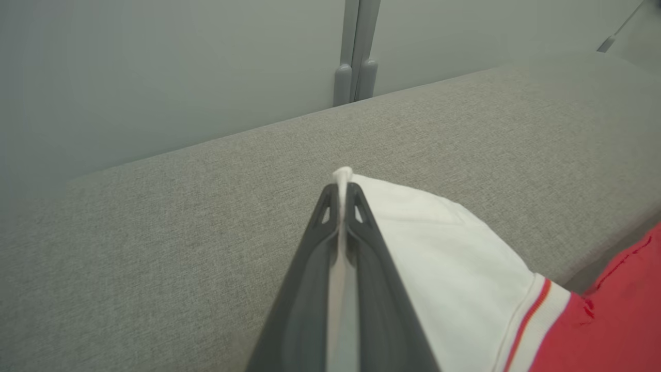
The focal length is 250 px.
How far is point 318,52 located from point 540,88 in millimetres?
372

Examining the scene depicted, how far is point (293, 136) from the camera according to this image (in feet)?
0.83

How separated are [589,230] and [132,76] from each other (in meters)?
0.60

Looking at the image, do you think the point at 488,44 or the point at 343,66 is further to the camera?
the point at 488,44

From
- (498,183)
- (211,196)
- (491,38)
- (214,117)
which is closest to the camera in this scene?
(211,196)

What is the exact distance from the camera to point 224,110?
50.0cm

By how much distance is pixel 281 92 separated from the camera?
522 millimetres

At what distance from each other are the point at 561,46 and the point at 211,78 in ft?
3.16

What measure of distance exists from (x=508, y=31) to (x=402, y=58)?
1.006ft

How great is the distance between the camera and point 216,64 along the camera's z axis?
0.43 m

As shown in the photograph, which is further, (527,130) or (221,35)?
(221,35)

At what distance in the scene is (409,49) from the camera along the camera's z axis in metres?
0.56

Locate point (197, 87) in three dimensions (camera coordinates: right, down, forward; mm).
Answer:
(-238, -162, 445)

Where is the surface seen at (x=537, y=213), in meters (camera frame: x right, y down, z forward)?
(0.177, 0.030, 0.207)

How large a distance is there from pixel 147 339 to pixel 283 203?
11.6cm

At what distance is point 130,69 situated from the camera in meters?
0.38

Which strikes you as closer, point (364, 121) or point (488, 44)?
point (364, 121)

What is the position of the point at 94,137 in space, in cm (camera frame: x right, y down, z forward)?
(-42.1, -7.3, 43.2)

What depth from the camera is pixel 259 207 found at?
195 millimetres

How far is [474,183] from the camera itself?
0.730 feet

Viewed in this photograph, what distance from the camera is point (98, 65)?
1.176 feet

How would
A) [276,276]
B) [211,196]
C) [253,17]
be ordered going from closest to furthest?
1. [276,276]
2. [211,196]
3. [253,17]

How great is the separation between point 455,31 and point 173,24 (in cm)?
56.8
